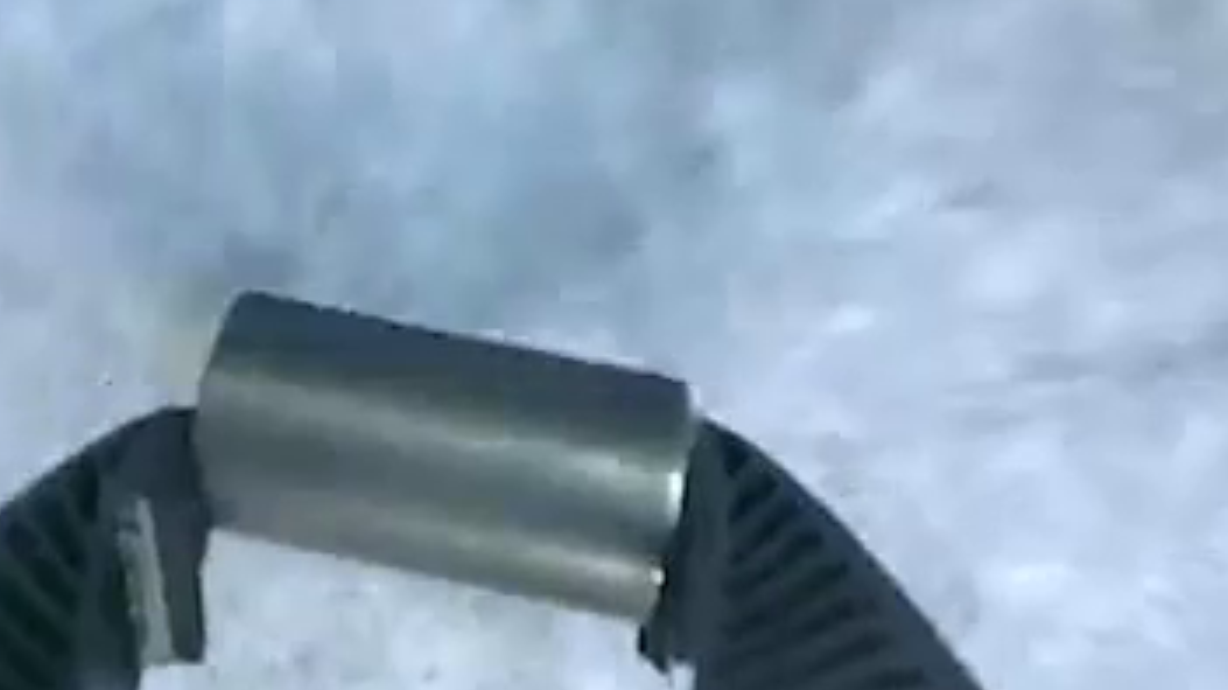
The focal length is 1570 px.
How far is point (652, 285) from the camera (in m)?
0.131
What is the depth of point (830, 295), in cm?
13.0
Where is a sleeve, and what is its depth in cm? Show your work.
Pixel: (442, 453)
Opposite edges: (196, 399), (682, 506)
Size in pixels = sqrt((682 - 196)^2 + (506 - 399)^2) = 498 px
Physical size: about 3.6 cm
Distance = focal length * physical size / size in pixels = 1570 * 3.6 / 498 = 11.3 cm
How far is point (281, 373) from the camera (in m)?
0.116
